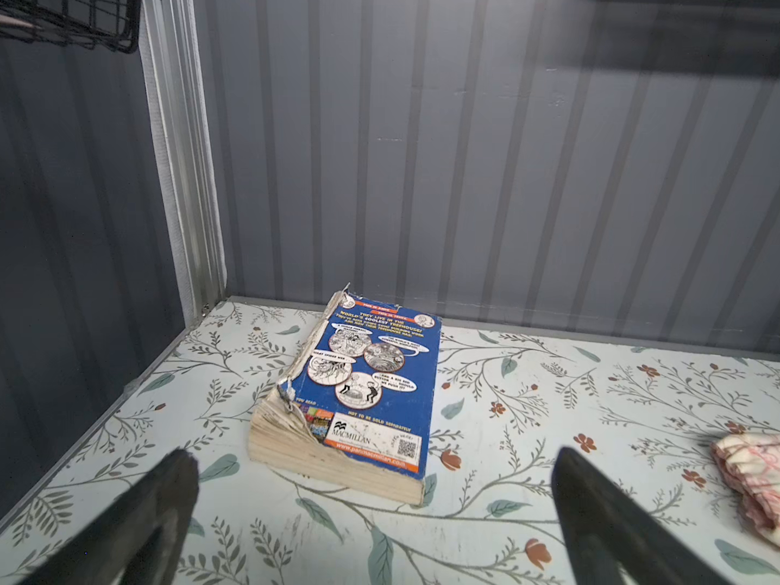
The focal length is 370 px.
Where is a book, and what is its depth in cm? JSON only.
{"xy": [343, 418], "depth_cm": 27.7}
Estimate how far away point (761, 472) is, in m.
0.256
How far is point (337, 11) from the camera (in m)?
0.374
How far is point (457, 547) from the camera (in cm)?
22.8
